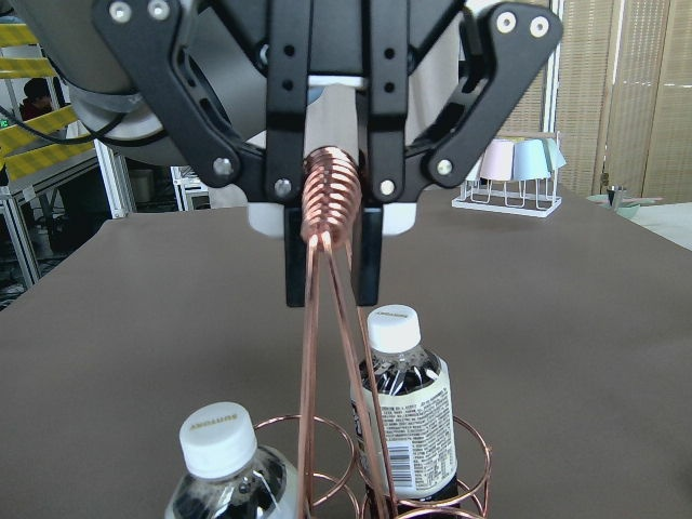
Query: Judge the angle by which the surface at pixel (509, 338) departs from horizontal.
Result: 0 degrees
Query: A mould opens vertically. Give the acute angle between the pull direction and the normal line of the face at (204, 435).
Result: 1 degree
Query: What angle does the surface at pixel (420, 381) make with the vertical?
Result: 54 degrees
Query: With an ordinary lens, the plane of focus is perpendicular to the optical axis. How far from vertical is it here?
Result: 22 degrees
